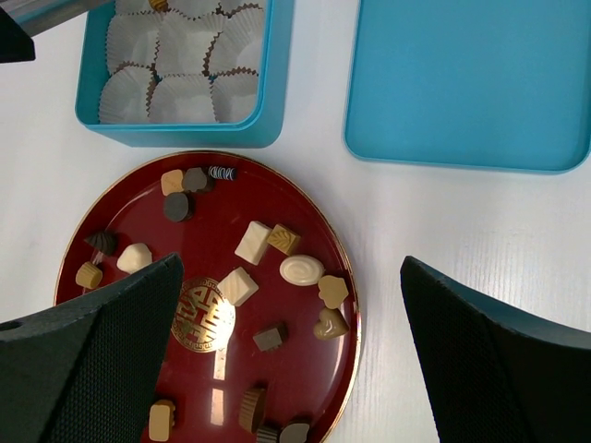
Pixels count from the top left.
Tapping the chocolate near x=179, y=205 on its right edge sends it which way, away from the centre or toward the centre of the image? Away from the centre.
With y measured downward from the top of the image, whose center has the higher y number, the chocolate near x=179, y=205 or the round gold medallion near x=204, y=320? The round gold medallion.
